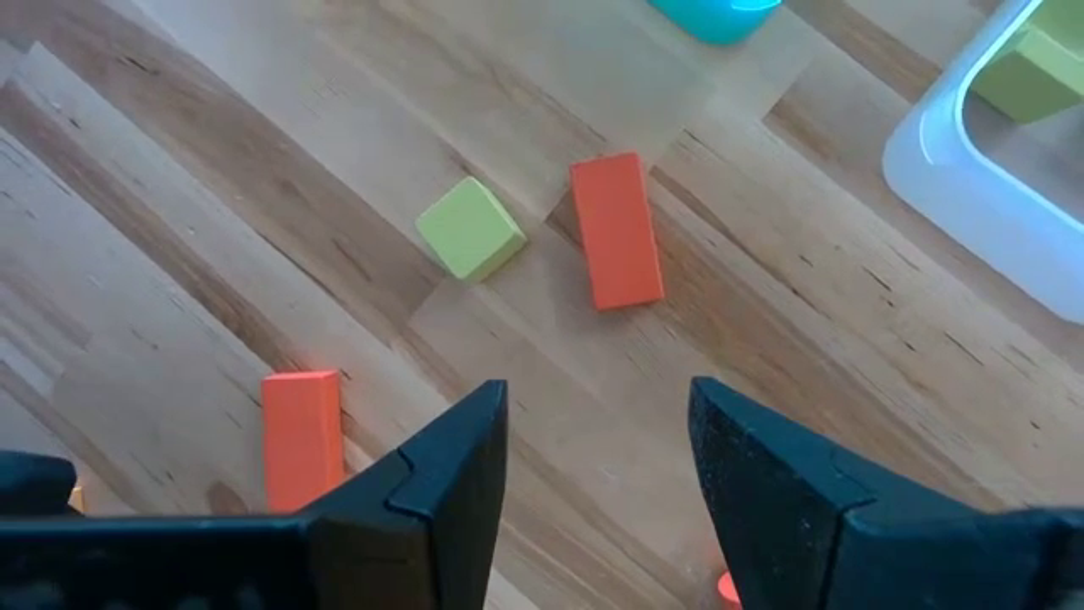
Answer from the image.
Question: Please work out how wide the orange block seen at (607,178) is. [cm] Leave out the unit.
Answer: 2.8

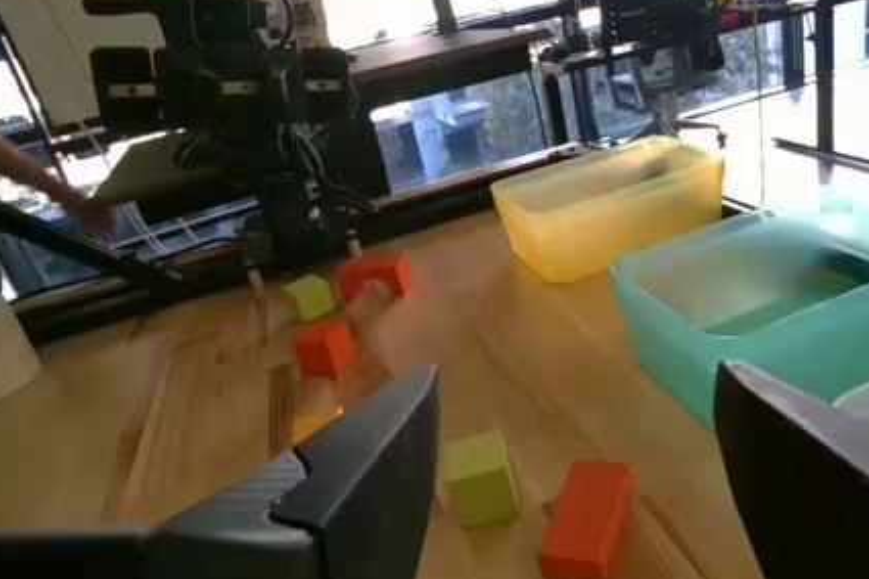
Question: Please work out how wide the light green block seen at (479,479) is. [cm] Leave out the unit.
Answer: 3.0

